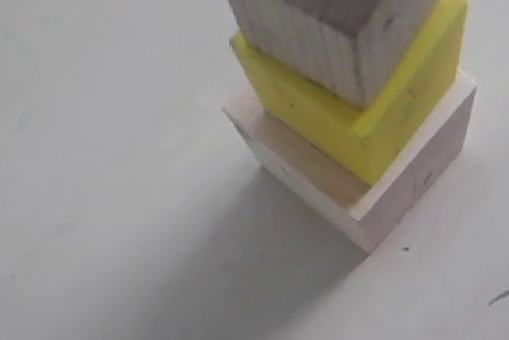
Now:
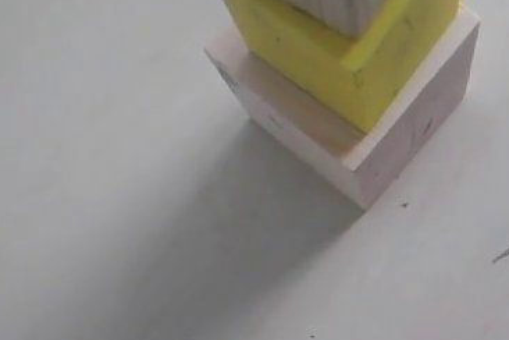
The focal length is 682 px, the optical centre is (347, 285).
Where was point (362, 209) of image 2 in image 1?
[366, 253]
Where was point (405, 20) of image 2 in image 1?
[408, 90]
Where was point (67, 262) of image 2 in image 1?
[87, 300]
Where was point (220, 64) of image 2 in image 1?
[237, 122]
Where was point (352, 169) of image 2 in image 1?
[358, 219]
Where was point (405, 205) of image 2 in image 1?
[406, 249]
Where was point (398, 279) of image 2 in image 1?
[400, 319]
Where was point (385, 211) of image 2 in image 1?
[388, 254]
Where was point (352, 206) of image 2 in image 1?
[356, 250]
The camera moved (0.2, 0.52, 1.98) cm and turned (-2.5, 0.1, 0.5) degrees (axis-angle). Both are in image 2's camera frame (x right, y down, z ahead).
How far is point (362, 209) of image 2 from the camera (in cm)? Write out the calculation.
Same point in image 1: (366, 253)
Lens distortion: small
With the camera's turn undone = (366, 253) rotated by (2.5, -0.1, -0.5) degrees = (364, 223)
Shift in y = 223 - 209 = 14 px
Pixels from centre = 223 - 285 = -62 px
Depth = (focal length * move down - pixels from centre * move ahead) / shift = (682 * 0.52 - (-62) * 1.98) / 14 = (354.64 - (-122.76)) / 14 = 477.4 / 14 = 34.1 cm
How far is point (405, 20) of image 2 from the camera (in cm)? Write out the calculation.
Same point in image 1: (408, 90)
Lens distortion: small
With the camera's turn undone = (408, 90) rotated by (2.5, -0.1, -0.5) degrees = (406, 57)
Shift in y = 57 - 20 = 37 px
Pixels from centre = 57 - 285 = -228 px
Depth = (focal length * move down - pixels from centre * move ahead) / shift = (682 * 0.52 - (-228) * 1.98) / 37 = (354.64 - (-451.44)) / 37 = 806.08 / 37 = 21.8 cm
